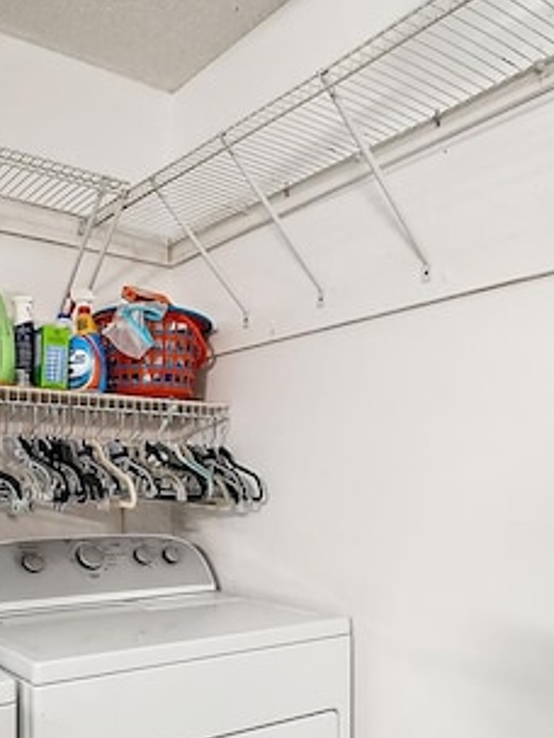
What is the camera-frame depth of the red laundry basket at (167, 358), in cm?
204.3
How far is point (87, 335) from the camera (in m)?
1.940
